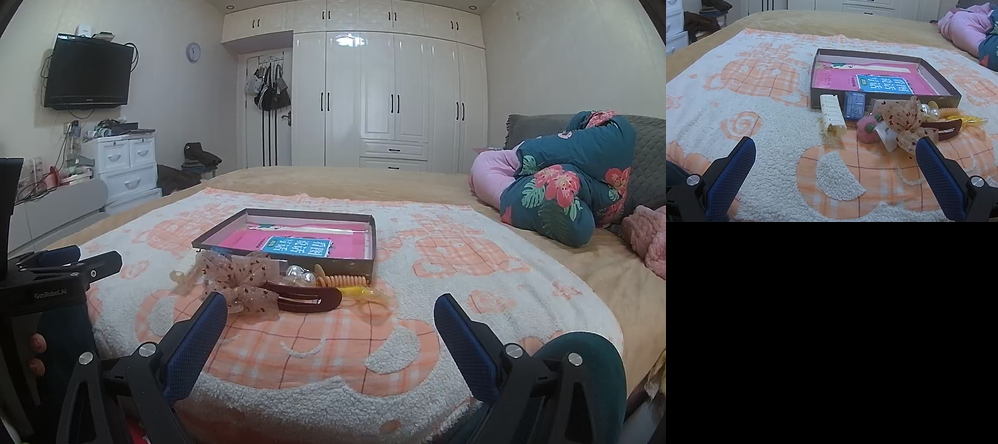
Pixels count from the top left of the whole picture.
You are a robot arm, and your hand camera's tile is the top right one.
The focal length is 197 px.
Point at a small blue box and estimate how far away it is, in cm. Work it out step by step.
Position in the image: (854, 105)
Edges: (853, 120), (855, 92)
Apparent size = √((855 − 853)² + (120 − 92)²) = 28 px
True size ≈ 4.3 cm
Distance = focal length × true size / apparent size = 197 × 4.3 / 28 = 30.3 cm
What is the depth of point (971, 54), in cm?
85.0
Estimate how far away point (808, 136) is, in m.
0.264
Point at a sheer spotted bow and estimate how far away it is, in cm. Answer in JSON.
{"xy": [905, 125], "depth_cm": 23.5}
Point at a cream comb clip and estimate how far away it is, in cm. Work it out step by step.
Position in the image: (832, 117)
Edges: (821, 115), (842, 113)
Apparent size = √((842 − 821)² + (115 − 113)²) = 21 px
True size ≈ 2.8 cm
Distance = focal length × true size / apparent size = 197 × 2.8 / 21 = 26.3 cm
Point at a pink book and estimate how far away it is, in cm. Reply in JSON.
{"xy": [835, 82], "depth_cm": 42.9}
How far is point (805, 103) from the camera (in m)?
0.345
